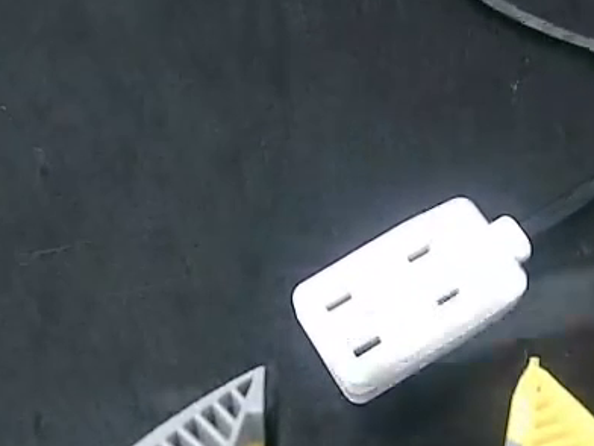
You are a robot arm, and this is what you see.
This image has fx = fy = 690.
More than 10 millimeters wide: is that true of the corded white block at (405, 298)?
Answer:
Yes
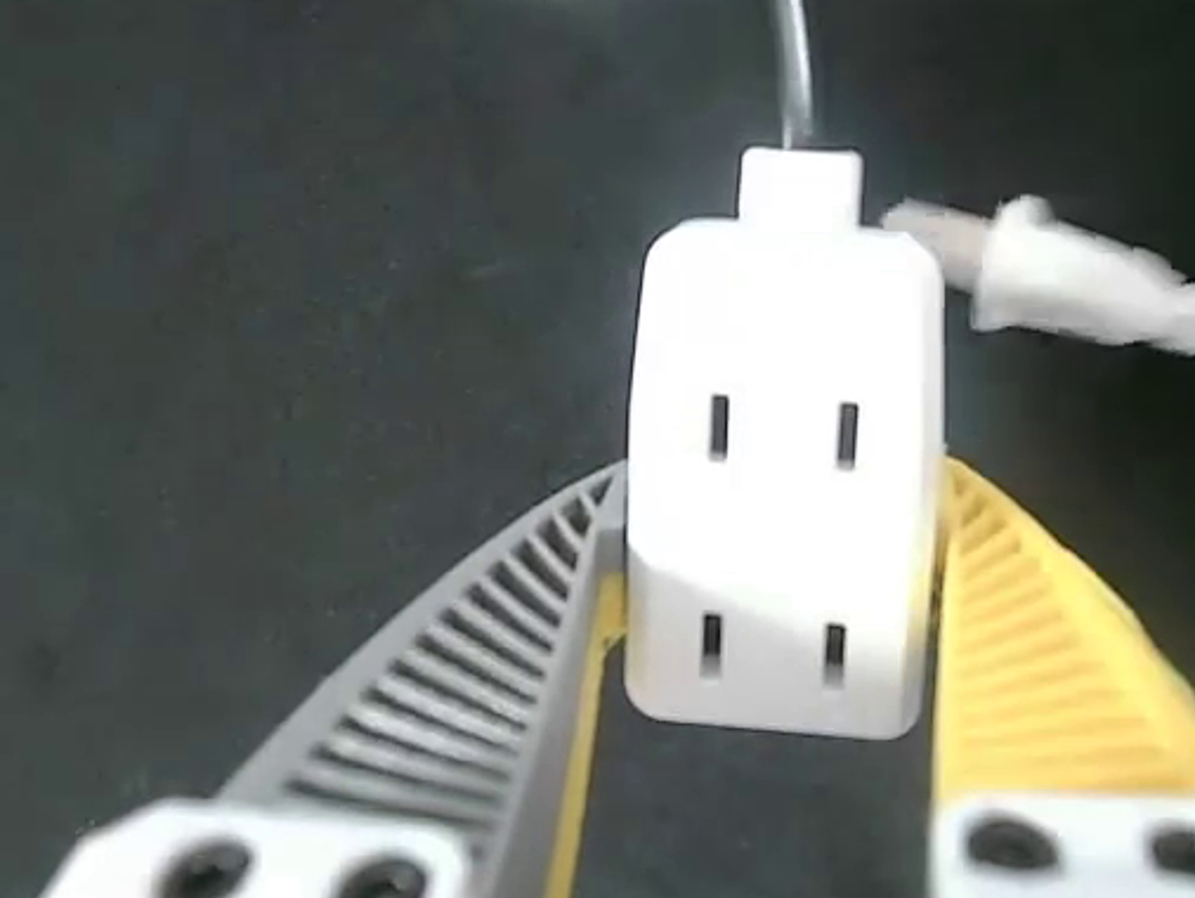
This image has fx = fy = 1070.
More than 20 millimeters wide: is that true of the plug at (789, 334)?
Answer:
Yes
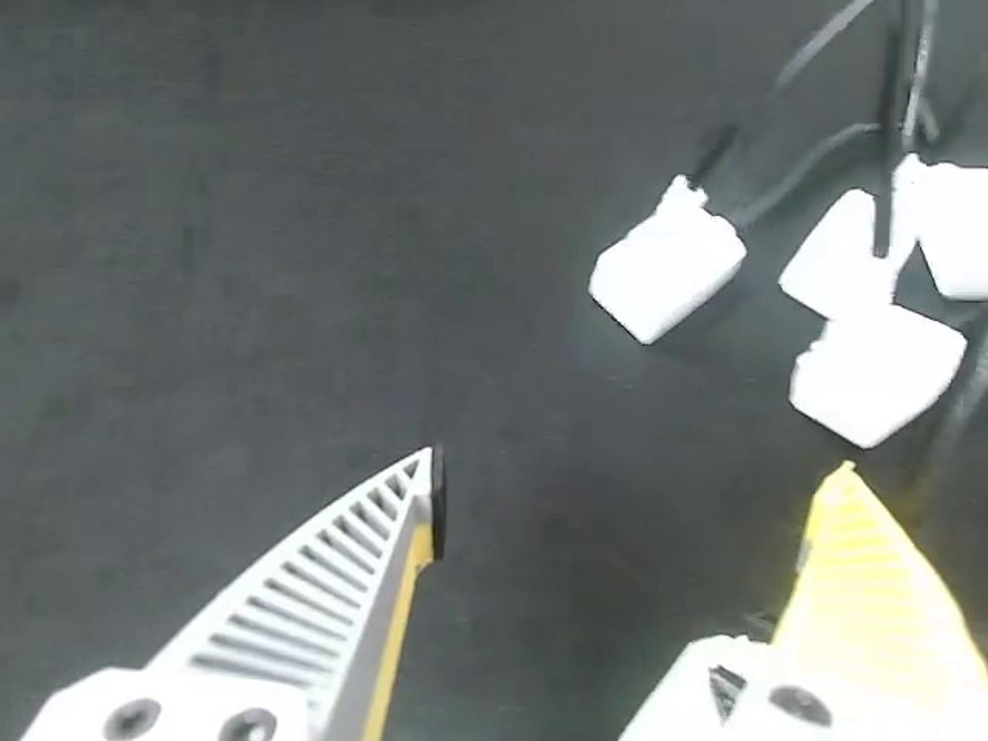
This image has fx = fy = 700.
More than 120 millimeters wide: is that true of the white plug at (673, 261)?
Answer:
No
